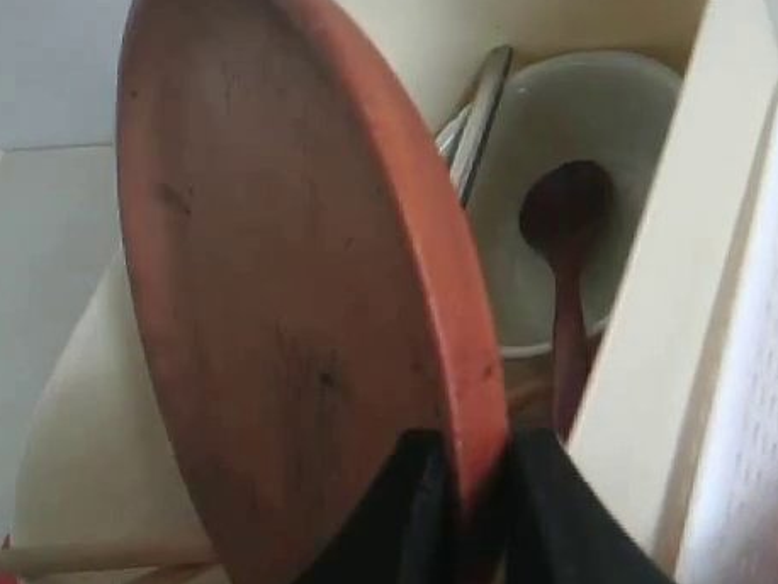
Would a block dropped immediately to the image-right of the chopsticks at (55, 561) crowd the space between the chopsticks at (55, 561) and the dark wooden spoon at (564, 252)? yes
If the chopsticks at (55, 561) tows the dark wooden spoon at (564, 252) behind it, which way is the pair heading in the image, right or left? left
